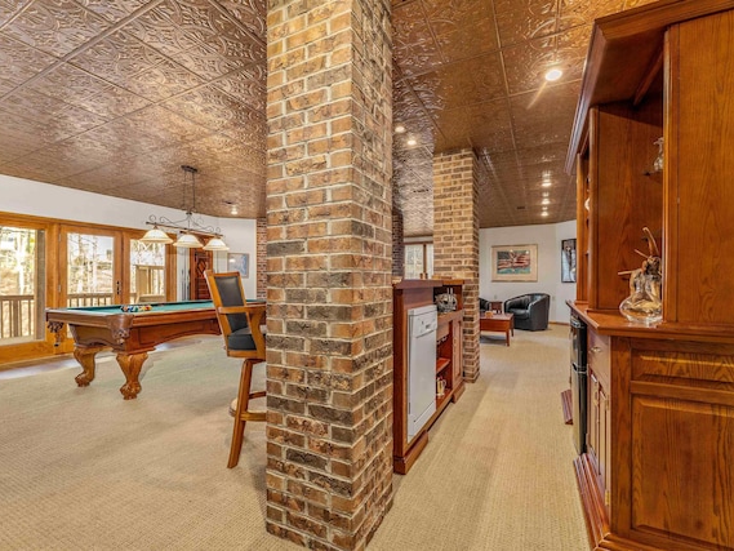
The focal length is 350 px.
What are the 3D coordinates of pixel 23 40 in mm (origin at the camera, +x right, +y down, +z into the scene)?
(-2101, -1436, 2028)

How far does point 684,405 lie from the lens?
4.26 ft

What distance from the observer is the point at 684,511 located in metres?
1.31

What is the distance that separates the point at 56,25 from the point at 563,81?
10.9 ft

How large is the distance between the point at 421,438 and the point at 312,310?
4.80 ft

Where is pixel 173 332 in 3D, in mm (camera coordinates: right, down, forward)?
(-1958, 573, 3424)

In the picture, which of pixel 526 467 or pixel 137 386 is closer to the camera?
pixel 526 467

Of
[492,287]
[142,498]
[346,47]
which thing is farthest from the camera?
[492,287]

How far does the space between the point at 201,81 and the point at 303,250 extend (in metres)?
1.97

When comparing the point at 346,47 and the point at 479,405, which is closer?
the point at 346,47

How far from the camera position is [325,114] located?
1.43m

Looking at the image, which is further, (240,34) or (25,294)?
(25,294)

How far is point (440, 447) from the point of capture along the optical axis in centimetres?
244

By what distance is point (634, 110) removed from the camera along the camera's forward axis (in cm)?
202

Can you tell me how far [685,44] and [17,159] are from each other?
6.14m

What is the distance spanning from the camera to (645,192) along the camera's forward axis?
201 centimetres

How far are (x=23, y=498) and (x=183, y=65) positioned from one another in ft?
9.02

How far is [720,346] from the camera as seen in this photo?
126 cm

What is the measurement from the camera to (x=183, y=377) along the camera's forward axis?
403 cm

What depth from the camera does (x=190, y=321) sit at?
3.58 meters

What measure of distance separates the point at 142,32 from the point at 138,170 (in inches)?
124

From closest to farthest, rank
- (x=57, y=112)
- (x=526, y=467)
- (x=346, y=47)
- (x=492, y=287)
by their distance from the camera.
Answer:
(x=346, y=47) → (x=526, y=467) → (x=57, y=112) → (x=492, y=287)

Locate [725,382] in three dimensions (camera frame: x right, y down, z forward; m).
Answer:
(1.22, 0.37, 1.26)
